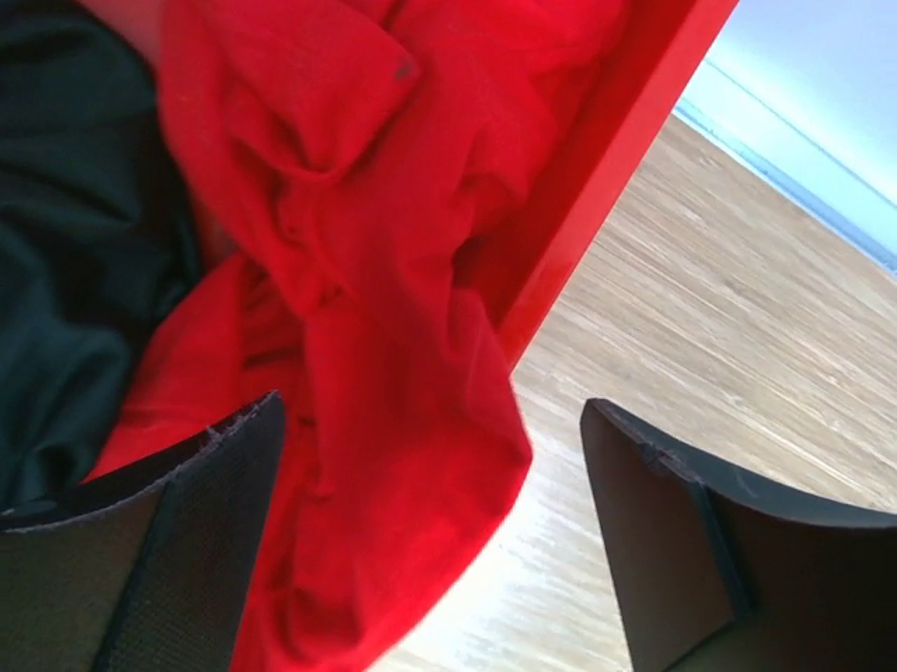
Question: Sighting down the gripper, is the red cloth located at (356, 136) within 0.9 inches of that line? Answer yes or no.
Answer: No.

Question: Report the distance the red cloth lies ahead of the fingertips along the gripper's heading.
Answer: ~2.7 inches.

